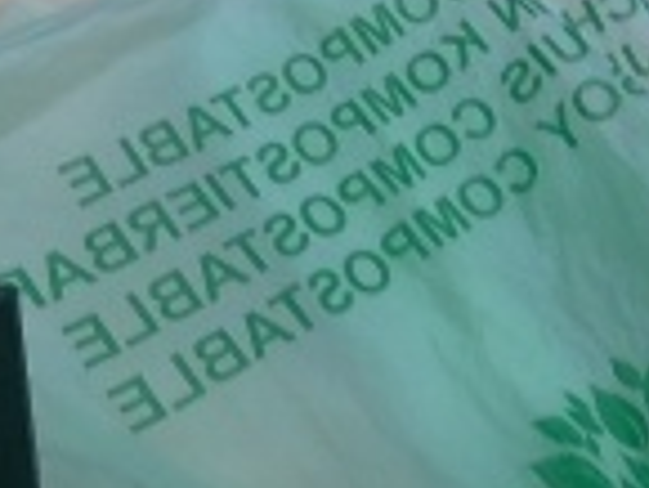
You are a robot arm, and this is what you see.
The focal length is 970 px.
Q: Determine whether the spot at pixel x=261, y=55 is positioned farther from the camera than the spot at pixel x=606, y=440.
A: Yes
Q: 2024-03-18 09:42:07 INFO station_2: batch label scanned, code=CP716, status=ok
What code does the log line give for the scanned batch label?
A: CP716
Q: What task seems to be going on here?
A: Possibly handling a thin bag
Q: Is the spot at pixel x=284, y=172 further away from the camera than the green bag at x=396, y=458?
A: Yes
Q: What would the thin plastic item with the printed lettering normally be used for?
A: It looks like a bag, normally used for holding or carrying things such as food waste.
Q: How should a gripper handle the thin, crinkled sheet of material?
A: Pinch a fold of it gently and move slowly so that it doesn't tear.
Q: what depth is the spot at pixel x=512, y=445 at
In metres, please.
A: 0.147 m
